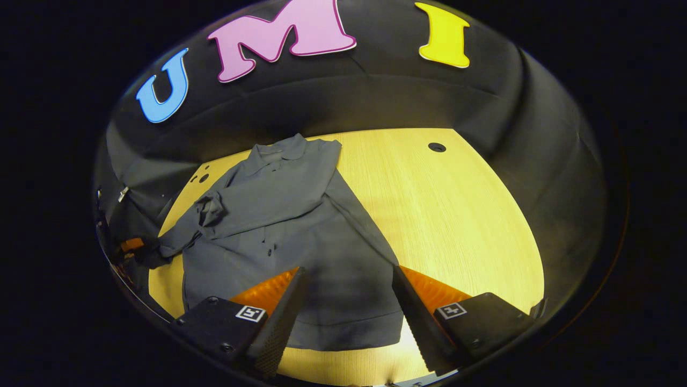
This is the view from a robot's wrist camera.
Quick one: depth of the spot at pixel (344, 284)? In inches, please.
Approx. 8.7 inches.
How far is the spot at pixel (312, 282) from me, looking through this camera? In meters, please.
Approx. 0.227 meters.
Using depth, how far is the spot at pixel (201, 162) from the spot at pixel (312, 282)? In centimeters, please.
Approx. 80.4 centimeters.
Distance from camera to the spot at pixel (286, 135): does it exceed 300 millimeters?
Yes.
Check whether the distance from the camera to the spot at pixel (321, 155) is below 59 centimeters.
Yes.
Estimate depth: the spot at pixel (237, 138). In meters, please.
Approx. 0.509 meters.
